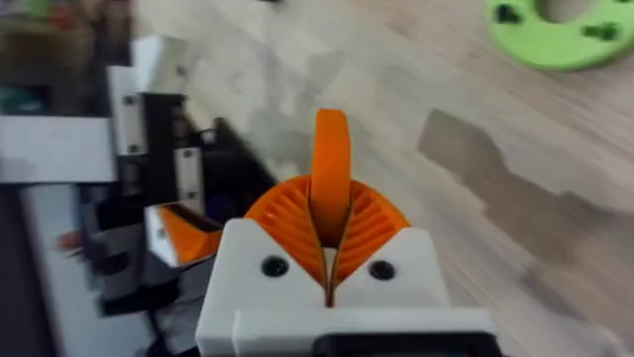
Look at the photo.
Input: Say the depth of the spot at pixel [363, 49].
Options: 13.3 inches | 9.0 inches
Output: 13.3 inches
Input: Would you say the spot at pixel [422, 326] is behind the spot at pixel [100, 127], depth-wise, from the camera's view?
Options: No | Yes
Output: No
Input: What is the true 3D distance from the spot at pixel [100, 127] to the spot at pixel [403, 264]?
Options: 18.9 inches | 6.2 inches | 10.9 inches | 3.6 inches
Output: 10.9 inches
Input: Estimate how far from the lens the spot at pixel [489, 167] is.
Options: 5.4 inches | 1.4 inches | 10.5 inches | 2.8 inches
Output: 10.5 inches
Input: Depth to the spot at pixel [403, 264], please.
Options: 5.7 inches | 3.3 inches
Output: 5.7 inches
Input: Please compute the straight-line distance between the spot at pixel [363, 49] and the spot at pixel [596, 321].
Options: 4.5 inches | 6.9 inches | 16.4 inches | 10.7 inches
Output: 10.7 inches
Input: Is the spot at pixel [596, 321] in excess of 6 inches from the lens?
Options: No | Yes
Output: Yes
